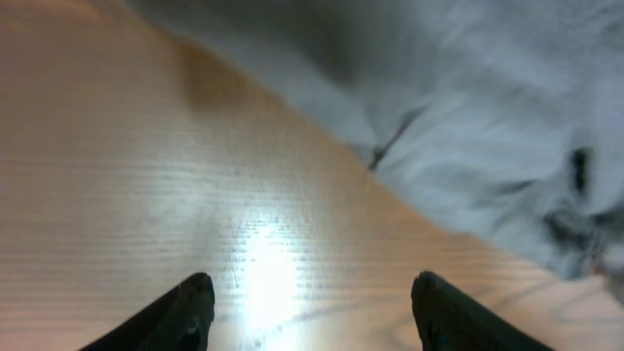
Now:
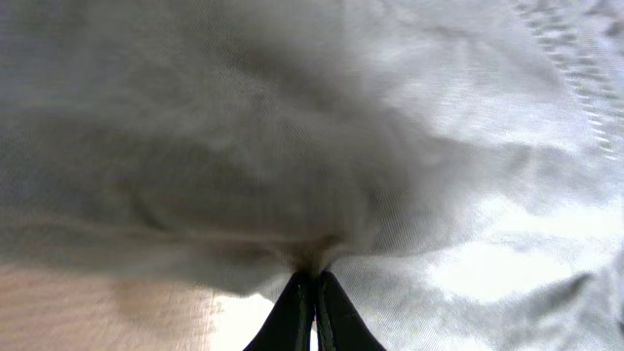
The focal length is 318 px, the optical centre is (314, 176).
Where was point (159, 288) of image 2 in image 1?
[281, 128]
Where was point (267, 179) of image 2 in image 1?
[359, 76]
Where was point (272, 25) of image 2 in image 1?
out of view
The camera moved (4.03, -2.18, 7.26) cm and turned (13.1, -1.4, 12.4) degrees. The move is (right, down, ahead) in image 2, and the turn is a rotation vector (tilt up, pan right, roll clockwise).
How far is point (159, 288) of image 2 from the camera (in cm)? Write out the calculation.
In image 1: (281, 128)
Lens distortion: small
Without the rotation = (281, 128) rotated by (-13.1, 1.4, -12.4) degrees = (287, 208)
Parallax in x = 287 - 159 = 128 px
Pixels from centre = 287 - 314 = -27 px
Depth = (focal length * move right - pixels from centre * move ahead) / parallax = (318 * 4.03 - (-27) * 7.26) / 128 = (1281.54 - (-196.02)) / 128 = 1477.56 / 128 = 11.5 cm
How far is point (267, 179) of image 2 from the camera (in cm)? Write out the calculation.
In image 1: (359, 76)
Lens distortion: small
Without the rotation = (359, 76) rotated by (-13.1, 1.4, -12.4) degrees = (351, 143)
Parallax in x = 351 - 267 = 84 px
Pixels from centre = 351 - 314 = 37 px
Depth = (focal length * move right - pixels from centre * move ahead) / parallax = (318 * 4.03 - 37 * 7.26) / 84 = (1281.54 - 268.62) / 84 = 1012.92 / 84 = 12.1 cm
